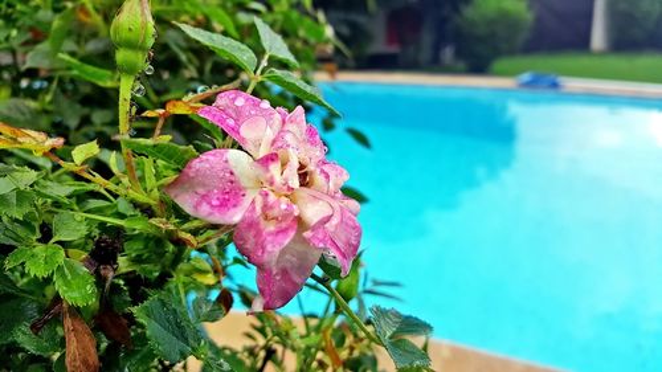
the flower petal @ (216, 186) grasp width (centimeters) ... 2
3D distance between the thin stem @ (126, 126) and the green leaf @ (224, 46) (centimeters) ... 6
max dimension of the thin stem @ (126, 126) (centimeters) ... 3
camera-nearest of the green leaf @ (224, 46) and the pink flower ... pink flower
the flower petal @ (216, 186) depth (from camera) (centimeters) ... 29
